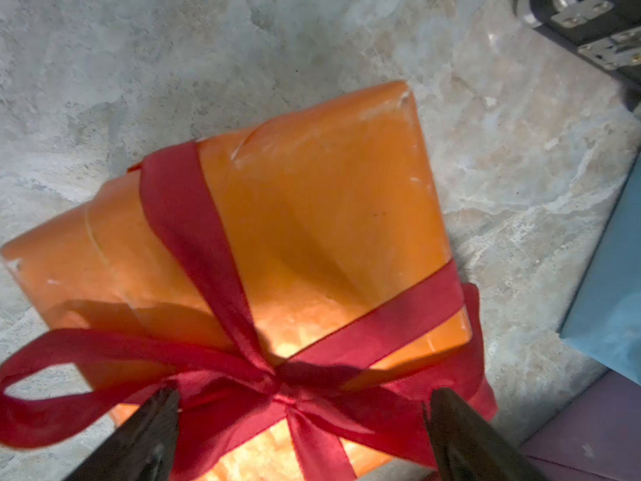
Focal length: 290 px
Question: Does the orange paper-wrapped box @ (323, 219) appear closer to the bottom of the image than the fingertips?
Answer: No

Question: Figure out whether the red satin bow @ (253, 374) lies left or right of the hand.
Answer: Left

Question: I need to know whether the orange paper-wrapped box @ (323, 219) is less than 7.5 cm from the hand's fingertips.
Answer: Yes

